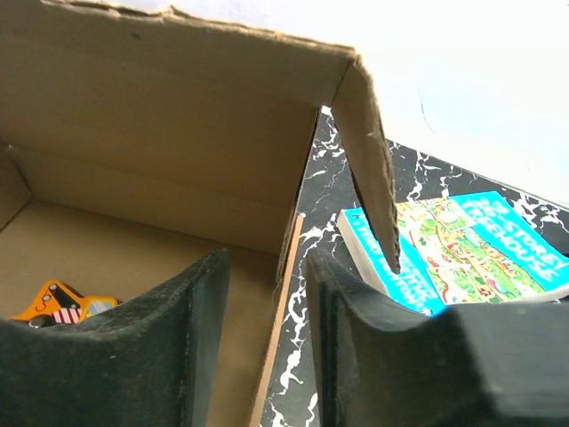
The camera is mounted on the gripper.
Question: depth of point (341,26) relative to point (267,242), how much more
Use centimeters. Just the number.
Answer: 13.6

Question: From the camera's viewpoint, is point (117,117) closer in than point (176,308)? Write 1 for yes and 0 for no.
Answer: 0

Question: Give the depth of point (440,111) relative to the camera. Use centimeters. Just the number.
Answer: 45.9

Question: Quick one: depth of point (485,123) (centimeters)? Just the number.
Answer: 44.4

